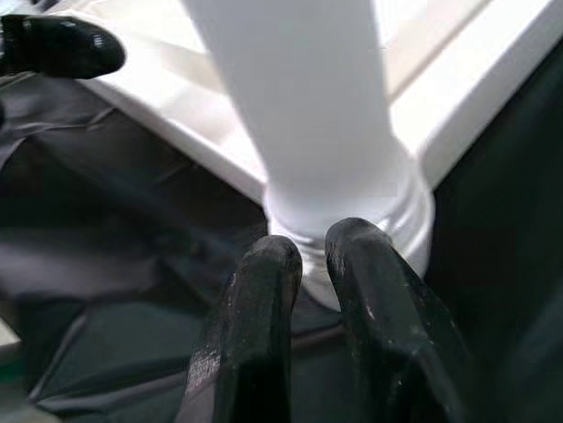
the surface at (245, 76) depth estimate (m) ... 0.076
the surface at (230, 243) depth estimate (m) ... 0.183
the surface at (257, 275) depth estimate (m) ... 0.072
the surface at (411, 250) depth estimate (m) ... 0.111
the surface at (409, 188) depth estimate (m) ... 0.105
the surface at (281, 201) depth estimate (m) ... 0.107
